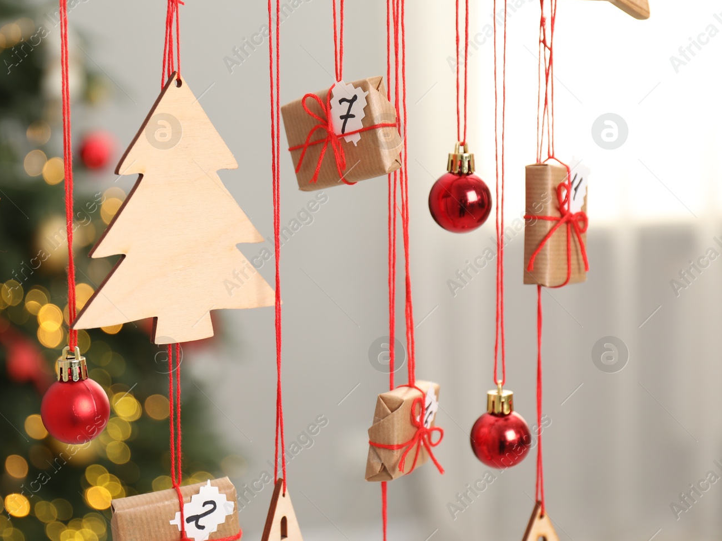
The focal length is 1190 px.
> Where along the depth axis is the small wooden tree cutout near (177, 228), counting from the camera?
It's roughly 26.1 inches from the lens.
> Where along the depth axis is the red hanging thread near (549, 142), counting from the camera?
It's roughly 32.6 inches from the lens.
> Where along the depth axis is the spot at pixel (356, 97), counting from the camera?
It's roughly 27.0 inches from the lens.
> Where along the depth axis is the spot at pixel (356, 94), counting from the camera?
It's roughly 26.9 inches from the lens.
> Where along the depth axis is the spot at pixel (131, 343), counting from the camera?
It's roughly 37.7 inches from the lens.
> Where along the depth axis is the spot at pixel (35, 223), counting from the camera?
It's roughly 35.7 inches from the lens.
